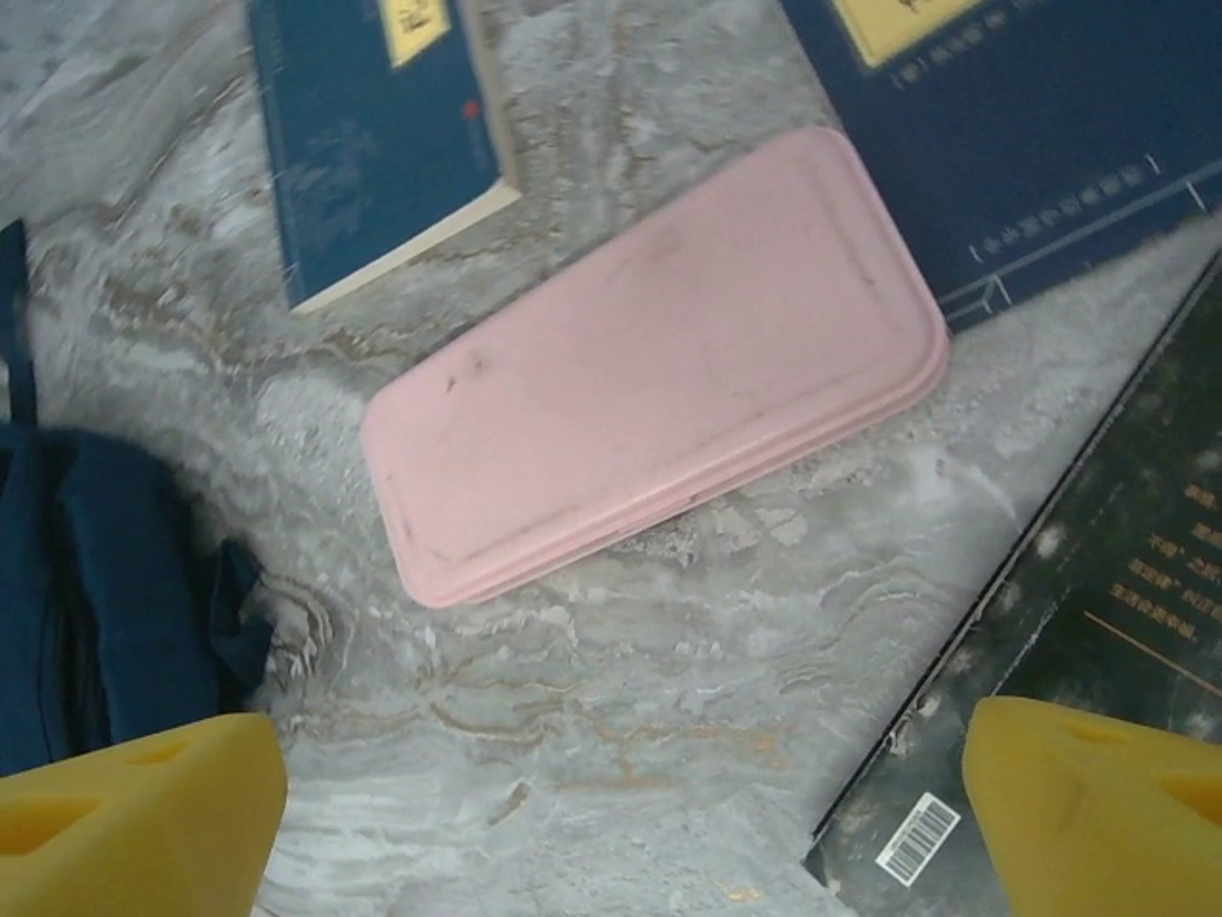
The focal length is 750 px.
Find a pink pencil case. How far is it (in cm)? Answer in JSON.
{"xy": [757, 323], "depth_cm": 21.9}
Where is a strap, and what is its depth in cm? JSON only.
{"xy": [14, 268], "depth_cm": 47.5}
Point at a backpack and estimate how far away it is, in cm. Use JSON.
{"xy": [128, 640], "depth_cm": 29.6}
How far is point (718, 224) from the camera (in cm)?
22.8
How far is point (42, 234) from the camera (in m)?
0.466
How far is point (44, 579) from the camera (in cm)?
30.5
